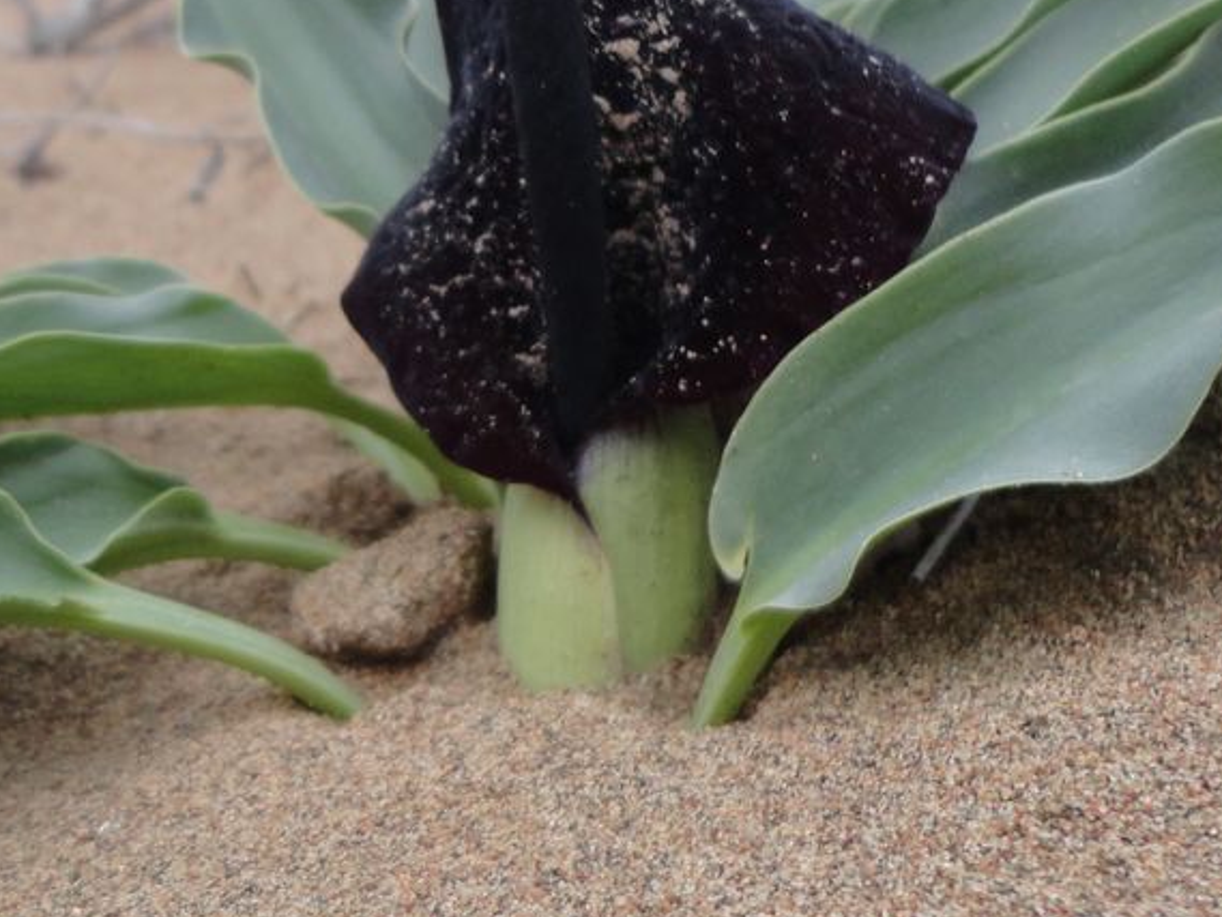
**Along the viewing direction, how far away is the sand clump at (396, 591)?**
310 millimeters.

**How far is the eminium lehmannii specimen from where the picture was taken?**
278 millimeters.

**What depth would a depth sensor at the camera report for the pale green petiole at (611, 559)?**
286 millimeters.

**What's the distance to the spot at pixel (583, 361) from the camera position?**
278 millimeters.

